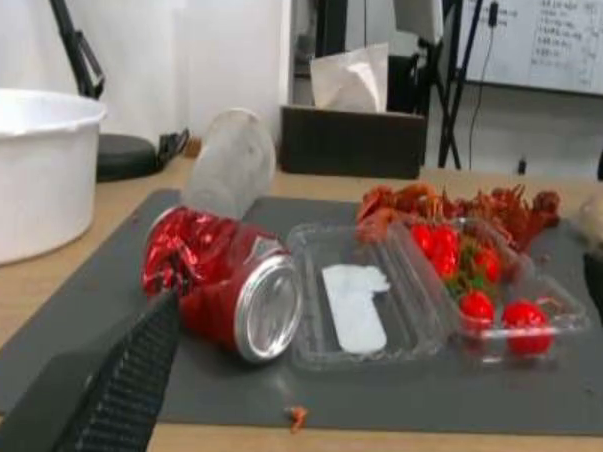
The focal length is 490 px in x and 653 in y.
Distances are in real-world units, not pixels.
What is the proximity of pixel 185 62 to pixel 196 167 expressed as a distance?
41.0cm

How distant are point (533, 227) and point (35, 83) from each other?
0.813 meters

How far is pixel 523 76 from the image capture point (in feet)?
8.537

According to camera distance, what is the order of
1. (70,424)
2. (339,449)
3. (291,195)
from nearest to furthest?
(70,424), (339,449), (291,195)

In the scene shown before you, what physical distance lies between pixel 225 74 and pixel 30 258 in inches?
16.91

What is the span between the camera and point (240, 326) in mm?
299

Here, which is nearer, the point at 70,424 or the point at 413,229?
the point at 70,424

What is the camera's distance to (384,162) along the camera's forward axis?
78.4 centimetres

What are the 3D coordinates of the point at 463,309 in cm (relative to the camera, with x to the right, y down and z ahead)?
(12.0, 4.6, 35.3)

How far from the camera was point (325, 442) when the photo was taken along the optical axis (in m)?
0.262

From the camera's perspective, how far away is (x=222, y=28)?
2.598 feet

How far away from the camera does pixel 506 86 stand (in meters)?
2.620

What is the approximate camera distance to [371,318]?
371mm

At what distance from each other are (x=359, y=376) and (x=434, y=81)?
1.980 metres

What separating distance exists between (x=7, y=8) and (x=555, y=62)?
8.488ft

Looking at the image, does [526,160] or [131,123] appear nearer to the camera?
[131,123]

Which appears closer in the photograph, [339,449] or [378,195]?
[339,449]

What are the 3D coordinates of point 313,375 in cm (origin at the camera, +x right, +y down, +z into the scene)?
(0.8, 7.2, 31.3)

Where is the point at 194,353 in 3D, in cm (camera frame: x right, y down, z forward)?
(-7.1, 6.4, 33.1)

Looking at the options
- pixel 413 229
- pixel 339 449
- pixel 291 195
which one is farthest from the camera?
pixel 291 195

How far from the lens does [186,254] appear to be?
1.238 feet

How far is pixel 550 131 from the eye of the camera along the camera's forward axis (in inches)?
111.66

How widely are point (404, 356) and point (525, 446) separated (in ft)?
0.266
